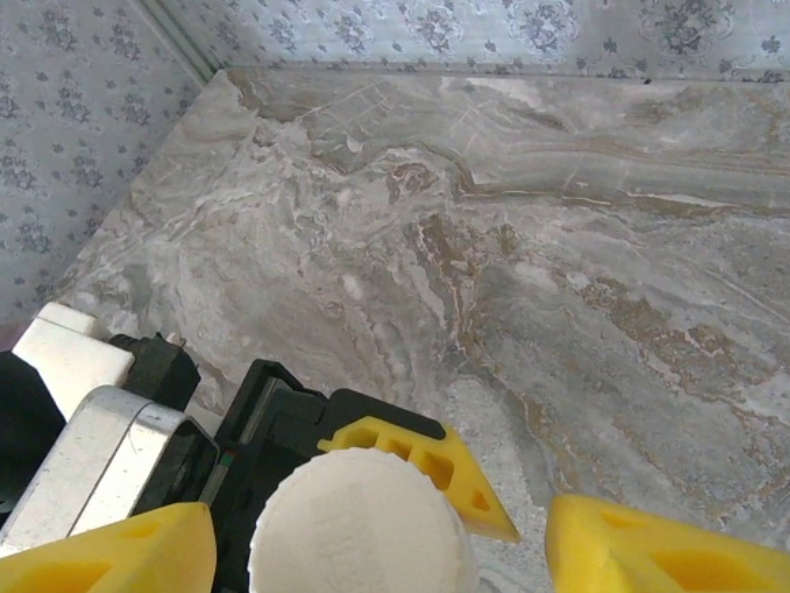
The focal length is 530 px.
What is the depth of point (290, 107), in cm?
65.0
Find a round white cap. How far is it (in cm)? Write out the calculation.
Location: (361, 545)
Endpoints: (249, 548), (471, 548)
Apparent size = 471 - 249 = 222 px
Physical size ~ 3.7 cm
Depth = focal length * physical size / apparent size = 530 * 3.7 / 222 = 8.8 cm
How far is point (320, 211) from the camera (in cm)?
53.6
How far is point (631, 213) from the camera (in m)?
0.39
